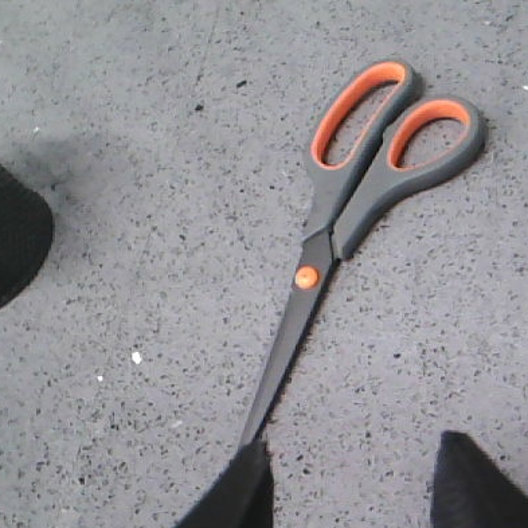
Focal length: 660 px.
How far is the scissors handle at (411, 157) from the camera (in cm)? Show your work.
Physical size ≈ 7.5 cm
Endpoints: (344, 209), (475, 108)
Apparent size = sqrt((475 - 344)^2 + (209 - 108)^2) = 165 px
Depth = focal length * physical size / apparent size = 660 * 7.5 / 165 = 30.0 cm
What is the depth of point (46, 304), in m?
0.322
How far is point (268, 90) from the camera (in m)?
0.354
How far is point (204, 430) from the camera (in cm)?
27.2
